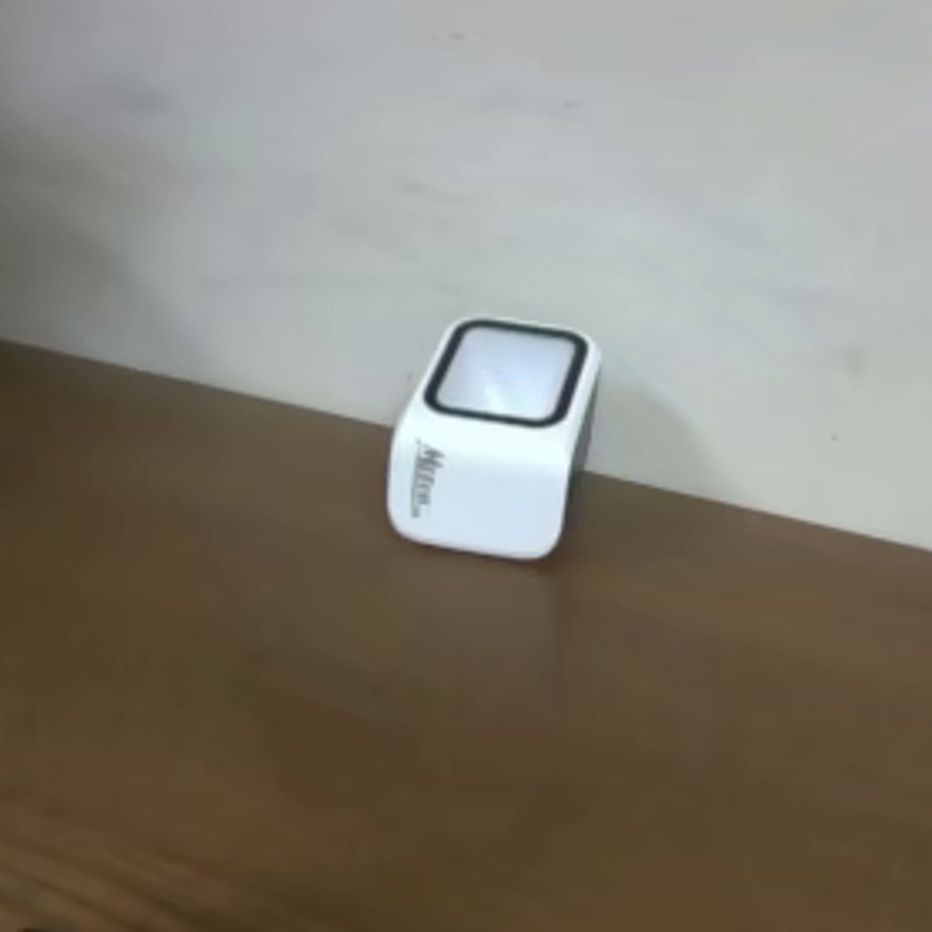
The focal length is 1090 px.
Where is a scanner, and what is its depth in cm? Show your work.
Location: (492, 439)
Edges: (398, 417), (582, 454)
Span in pixels = √((582 − 398)² + (454 − 417)²) = 188 px
Physical span ≈ 9.4 cm
Distance = focal length × physical span / span in pixels = 1090 × 9.4 / 188 = 54.5 cm
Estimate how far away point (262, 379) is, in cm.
71.9
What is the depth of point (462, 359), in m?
0.576
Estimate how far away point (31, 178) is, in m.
0.711
